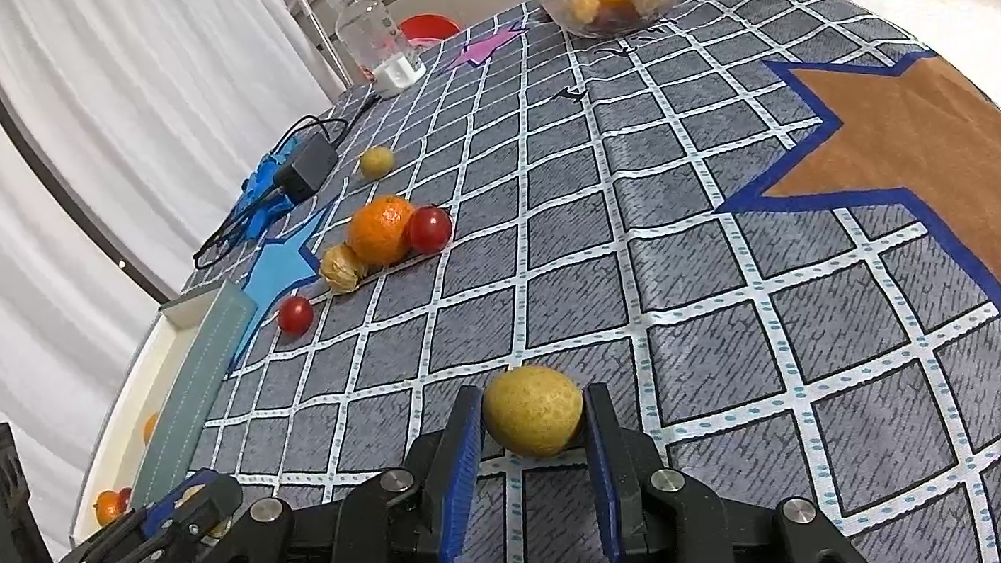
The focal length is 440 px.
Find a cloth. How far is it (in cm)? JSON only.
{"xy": [735, 237], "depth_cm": 14.2}
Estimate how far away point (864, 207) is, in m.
0.12
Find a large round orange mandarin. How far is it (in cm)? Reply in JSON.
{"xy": [377, 231], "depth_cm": 21.1}
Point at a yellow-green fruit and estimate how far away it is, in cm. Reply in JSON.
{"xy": [530, 409], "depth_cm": 10.5}
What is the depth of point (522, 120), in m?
0.27
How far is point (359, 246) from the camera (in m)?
0.22
